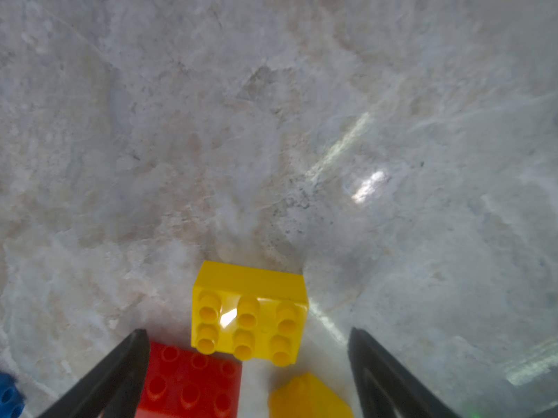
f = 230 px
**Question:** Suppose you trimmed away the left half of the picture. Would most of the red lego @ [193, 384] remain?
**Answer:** no

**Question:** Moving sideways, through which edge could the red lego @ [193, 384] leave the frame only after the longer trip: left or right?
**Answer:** right

